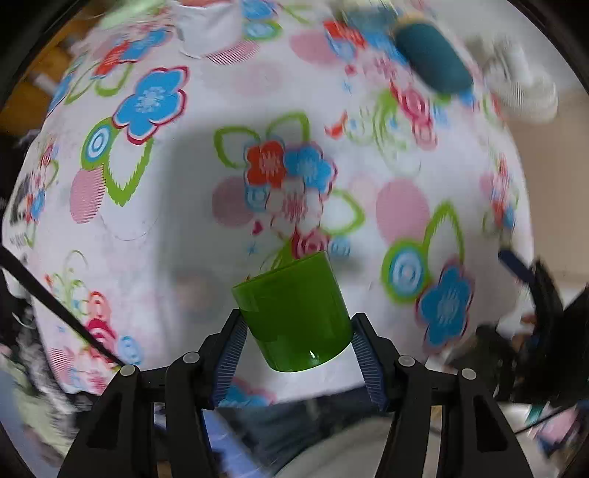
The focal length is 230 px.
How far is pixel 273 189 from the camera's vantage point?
0.520 ft

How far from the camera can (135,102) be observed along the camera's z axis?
13.7cm

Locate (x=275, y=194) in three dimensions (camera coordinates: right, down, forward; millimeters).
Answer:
(-16, -45, 159)

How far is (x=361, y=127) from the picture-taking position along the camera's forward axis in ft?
0.54

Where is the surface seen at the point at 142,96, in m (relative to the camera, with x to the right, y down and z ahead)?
(-0.149, -0.155, 0.138)

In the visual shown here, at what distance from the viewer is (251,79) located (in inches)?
5.93

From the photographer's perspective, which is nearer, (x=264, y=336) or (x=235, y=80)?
(x=264, y=336)

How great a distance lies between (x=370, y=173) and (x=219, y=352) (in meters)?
0.16

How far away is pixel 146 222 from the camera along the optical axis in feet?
0.48

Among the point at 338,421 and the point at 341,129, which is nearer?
the point at 341,129

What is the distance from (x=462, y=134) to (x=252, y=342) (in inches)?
11.99

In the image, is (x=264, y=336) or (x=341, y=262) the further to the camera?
(x=341, y=262)

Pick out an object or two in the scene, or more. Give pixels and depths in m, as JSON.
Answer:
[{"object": "green cup", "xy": [295, 313], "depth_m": 0.091}]

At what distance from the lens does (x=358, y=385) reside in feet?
0.57

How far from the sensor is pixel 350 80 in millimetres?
161

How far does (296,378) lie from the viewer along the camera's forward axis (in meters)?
0.17

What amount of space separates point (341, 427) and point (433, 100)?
48.0cm

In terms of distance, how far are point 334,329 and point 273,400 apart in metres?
0.12
